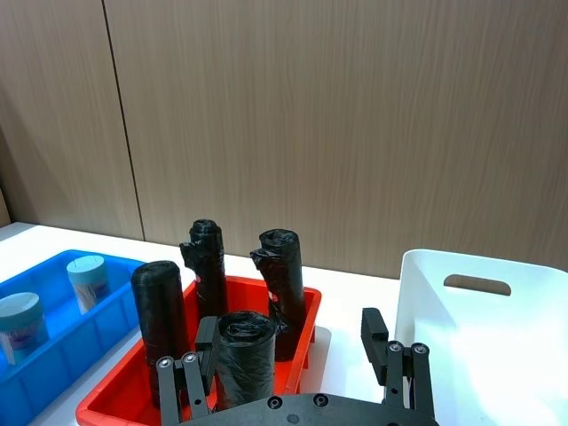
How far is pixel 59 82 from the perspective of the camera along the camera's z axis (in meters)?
0.678

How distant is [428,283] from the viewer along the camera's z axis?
47.4 cm

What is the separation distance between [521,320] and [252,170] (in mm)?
455

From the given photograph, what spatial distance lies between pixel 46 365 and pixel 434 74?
23.36 inches

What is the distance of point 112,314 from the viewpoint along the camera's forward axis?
45.1 cm

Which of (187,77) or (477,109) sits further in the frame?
(187,77)

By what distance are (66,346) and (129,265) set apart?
0.162 meters

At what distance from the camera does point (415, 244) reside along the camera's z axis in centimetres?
58.2

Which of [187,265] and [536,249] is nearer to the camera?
[187,265]

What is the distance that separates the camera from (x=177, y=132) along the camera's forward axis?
2.110 feet

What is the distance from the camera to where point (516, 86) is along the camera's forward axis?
0.461 m

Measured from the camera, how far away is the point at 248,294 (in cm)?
48.3

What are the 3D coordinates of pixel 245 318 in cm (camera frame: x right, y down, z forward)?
(-2.8, 7.9, 26.4)

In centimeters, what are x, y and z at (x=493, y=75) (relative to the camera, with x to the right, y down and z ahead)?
(28.4, -18.5, 46.5)

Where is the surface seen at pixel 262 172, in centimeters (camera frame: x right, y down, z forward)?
(-3.5, -7.2, 62.0)

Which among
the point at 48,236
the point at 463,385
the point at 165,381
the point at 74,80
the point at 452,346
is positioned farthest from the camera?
the point at 48,236

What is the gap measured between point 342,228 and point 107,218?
517 millimetres

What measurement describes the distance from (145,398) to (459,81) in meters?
0.556

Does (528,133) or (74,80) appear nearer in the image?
(528,133)

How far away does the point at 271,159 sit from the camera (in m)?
0.605

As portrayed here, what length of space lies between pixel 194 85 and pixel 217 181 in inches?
6.77

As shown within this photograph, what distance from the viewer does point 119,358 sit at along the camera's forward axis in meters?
0.443

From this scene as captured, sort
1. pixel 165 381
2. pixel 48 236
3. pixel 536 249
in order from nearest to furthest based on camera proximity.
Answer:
pixel 165 381 → pixel 536 249 → pixel 48 236
